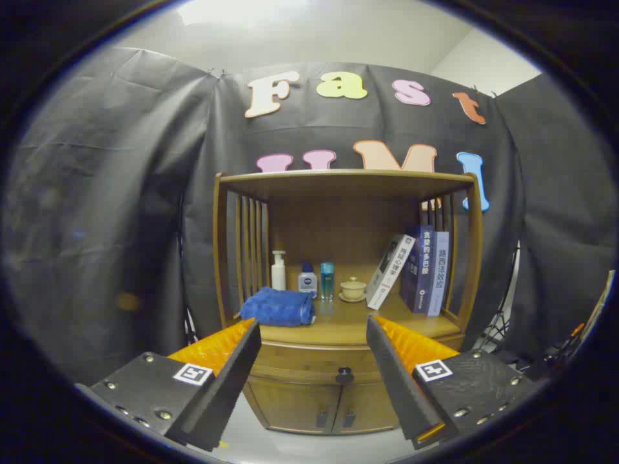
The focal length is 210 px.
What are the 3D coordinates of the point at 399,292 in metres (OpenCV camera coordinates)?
(0.316, 0.241, 0.666)

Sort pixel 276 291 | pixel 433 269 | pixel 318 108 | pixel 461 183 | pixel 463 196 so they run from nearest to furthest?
pixel 461 183 → pixel 433 269 → pixel 276 291 → pixel 463 196 → pixel 318 108

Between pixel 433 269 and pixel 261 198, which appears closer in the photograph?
pixel 433 269

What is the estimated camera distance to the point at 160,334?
1.966 ft

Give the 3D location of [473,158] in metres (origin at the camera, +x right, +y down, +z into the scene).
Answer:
(0.750, -0.404, 0.694)

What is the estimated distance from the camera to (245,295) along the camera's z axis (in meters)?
0.546

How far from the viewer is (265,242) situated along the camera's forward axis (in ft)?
2.338

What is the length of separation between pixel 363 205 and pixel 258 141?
1.758 ft

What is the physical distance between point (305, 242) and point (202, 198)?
1.497ft

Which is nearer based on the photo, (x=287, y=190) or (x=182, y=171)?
(x=287, y=190)

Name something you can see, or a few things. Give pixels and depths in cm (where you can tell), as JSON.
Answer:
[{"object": "countertop", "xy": [349, 325], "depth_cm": 44.7}, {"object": "lidded cup", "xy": [353, 289], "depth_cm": 60.0}, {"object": "dark round knob", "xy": [344, 375], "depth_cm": 33.5}, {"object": "wooden cabinet", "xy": [342, 194]}, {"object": "small blue-capped bottle", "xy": [307, 280], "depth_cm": 66.1}, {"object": "folded blue towel", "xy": [278, 307], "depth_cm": 45.6}]

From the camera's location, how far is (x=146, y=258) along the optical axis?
585 mm

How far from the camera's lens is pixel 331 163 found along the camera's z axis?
0.778 metres

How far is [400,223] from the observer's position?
69.7cm

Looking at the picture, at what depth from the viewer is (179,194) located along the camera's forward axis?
727 mm

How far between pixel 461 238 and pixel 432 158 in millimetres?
403

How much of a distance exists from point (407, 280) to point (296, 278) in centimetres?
38.2

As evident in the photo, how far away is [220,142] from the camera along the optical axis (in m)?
0.775
